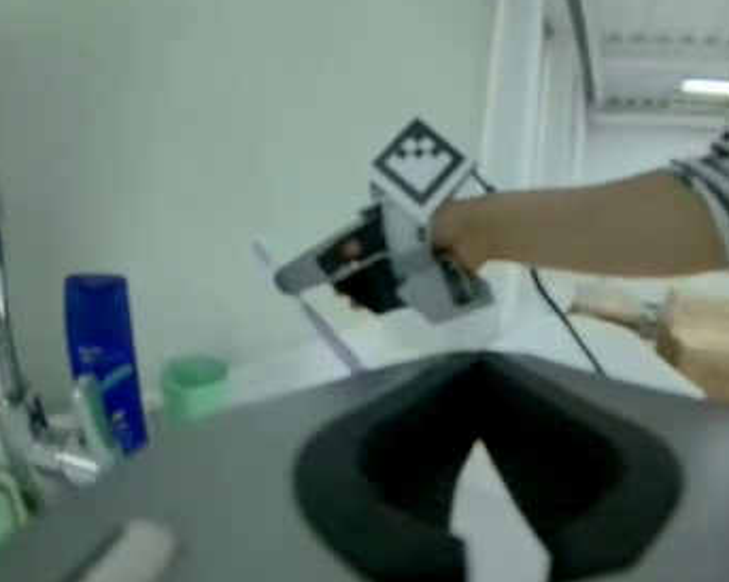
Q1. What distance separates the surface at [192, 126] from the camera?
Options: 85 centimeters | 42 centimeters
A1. 42 centimeters

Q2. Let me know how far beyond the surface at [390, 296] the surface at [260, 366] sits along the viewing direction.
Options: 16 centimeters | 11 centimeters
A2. 16 centimeters

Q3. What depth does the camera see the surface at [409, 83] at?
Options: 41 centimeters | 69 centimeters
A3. 69 centimeters

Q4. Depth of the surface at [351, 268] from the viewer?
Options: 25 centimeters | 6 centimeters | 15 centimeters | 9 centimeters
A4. 25 centimeters

